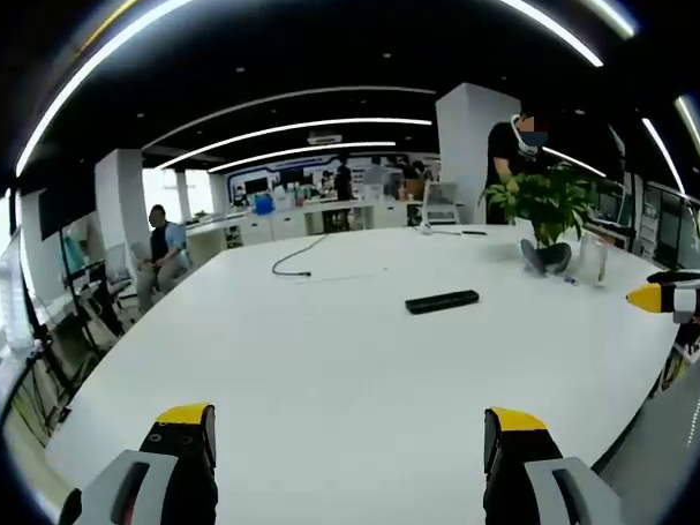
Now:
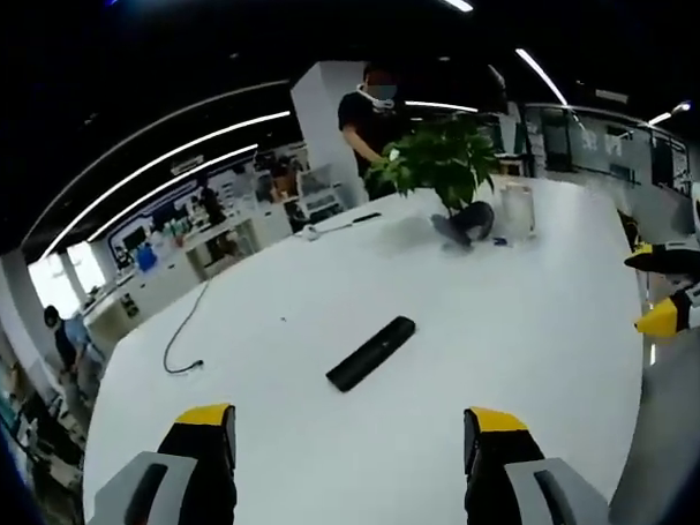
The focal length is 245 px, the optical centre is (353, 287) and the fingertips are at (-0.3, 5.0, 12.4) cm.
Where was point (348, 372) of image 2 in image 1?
[422, 304]
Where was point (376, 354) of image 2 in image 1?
[445, 303]
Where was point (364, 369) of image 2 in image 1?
[433, 307]
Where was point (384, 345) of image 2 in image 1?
[454, 299]
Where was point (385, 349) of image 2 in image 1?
[453, 302]
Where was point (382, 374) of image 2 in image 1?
[444, 315]
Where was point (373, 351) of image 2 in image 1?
[443, 300]
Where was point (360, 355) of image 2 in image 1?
[433, 299]
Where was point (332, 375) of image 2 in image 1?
[409, 303]
